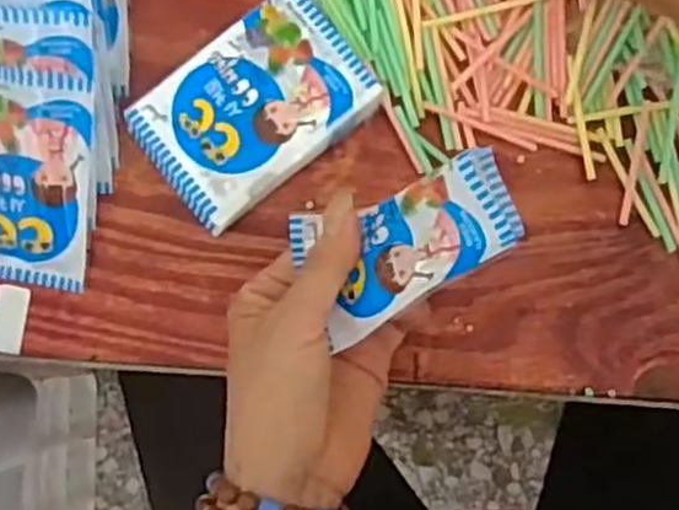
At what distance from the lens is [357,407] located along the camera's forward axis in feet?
1.293

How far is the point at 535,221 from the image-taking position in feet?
1.445

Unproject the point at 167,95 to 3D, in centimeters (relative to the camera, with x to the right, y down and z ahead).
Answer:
(-8.3, -7.7, 42.9)

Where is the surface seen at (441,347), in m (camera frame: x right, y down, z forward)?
(0.050, 0.045, 0.434)

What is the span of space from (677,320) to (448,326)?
0.113m

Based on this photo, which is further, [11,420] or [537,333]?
[11,420]

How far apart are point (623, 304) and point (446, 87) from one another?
0.138 meters

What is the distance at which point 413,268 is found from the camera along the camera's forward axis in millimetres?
354

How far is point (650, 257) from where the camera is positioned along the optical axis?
435 mm

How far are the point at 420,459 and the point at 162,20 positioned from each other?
0.712 meters

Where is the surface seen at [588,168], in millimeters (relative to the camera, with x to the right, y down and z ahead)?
(124, -43, 436)

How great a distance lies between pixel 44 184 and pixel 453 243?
0.200 m

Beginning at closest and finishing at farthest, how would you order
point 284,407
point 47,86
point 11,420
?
point 284,407
point 47,86
point 11,420

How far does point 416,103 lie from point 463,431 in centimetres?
67.3

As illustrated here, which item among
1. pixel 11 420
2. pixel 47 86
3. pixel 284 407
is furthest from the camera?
pixel 11 420

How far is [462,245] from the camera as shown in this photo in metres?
0.345

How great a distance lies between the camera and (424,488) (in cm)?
104.2

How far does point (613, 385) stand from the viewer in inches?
16.98

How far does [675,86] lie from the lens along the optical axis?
43.5 centimetres

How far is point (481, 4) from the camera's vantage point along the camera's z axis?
0.443 metres

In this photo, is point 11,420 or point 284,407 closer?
point 284,407

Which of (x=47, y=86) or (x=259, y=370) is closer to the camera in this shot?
(x=259, y=370)

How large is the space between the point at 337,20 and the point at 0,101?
0.536 ft
